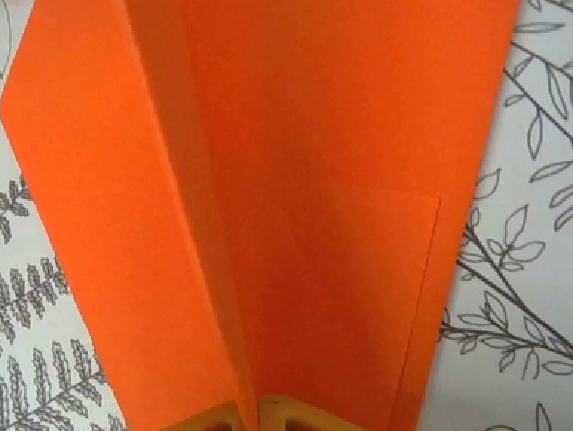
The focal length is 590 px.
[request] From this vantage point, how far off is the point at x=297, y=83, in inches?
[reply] 4.0 inches
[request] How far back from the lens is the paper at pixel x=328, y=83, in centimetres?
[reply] 10.0 centimetres
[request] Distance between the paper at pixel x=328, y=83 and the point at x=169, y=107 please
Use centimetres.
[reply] 2.9 centimetres
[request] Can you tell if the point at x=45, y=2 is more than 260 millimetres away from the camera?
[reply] no
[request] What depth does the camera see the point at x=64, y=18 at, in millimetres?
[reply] 123 millimetres
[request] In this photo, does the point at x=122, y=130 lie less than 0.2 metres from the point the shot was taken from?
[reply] yes
